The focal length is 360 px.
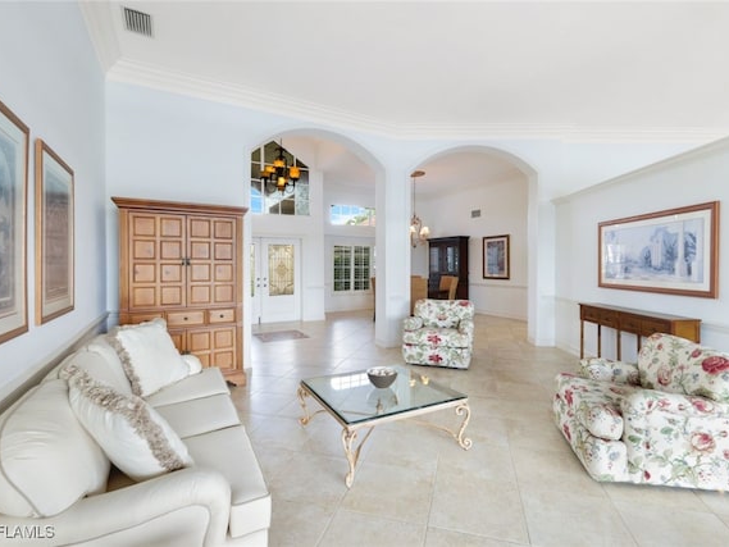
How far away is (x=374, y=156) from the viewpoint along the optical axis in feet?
16.6

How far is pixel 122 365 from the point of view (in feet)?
7.55

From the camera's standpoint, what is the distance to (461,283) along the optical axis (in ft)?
30.1

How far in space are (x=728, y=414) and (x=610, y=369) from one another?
789 mm

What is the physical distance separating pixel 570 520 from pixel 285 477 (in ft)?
5.20

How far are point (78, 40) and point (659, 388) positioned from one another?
467 cm

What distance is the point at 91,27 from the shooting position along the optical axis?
2.91m

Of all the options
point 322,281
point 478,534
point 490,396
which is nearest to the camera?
point 478,534

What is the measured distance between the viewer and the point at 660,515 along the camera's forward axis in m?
1.83

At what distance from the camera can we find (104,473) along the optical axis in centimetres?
136

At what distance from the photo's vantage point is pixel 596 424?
2.07 meters

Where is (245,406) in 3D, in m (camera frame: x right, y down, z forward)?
(-1.07, 1.20, 3.30)

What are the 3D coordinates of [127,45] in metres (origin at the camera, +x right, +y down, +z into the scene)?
(-2.15, -2.08, 3.36)

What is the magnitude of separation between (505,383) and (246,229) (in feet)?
11.2

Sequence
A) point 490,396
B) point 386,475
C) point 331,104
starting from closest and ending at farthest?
point 386,475, point 490,396, point 331,104

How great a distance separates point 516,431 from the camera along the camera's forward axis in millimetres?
2769

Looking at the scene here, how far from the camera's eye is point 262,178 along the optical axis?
739cm

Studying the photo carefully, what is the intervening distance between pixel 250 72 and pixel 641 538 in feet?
15.3

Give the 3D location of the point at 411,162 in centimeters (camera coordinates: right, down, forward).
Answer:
(70, -163, 526)

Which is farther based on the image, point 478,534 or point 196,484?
point 478,534

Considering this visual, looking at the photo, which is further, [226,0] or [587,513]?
[226,0]

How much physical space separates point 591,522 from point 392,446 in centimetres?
122
